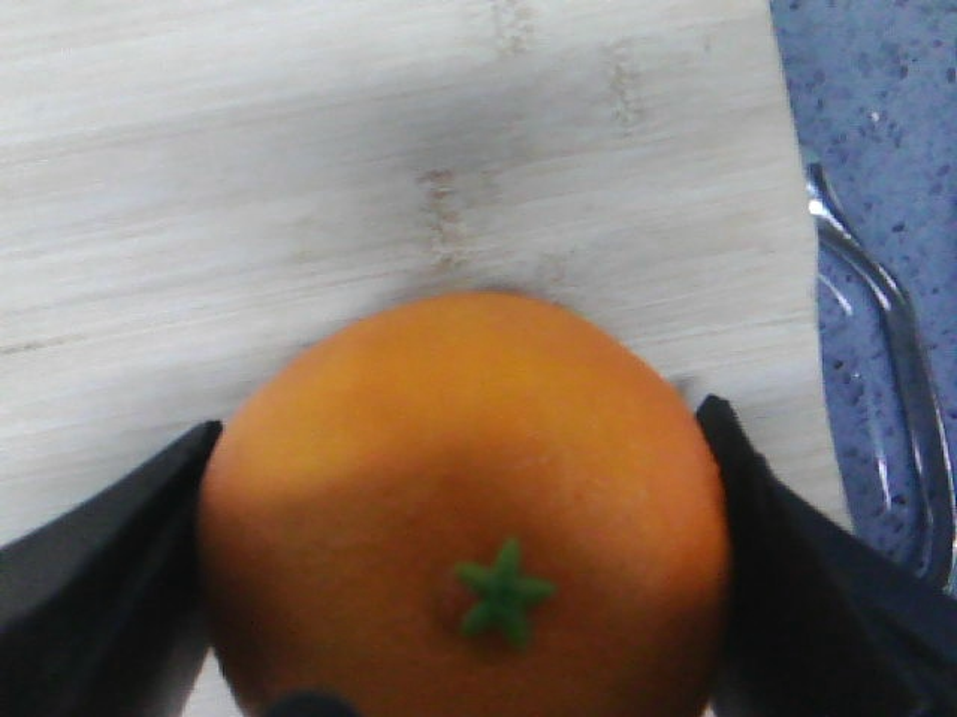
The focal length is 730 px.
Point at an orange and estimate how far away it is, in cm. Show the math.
Position in the image: (459, 424)
Edges: (201, 504), (722, 504)
Size in the image = 722 − 201 = 521 px
Physical size ≈ 6.6 cm
Distance from the camera = focal length × physical size / size in the image = 730 × 6.6 / 521 = 9.2 cm
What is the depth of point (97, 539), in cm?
7.7
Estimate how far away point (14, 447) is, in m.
0.135
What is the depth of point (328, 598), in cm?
8.0
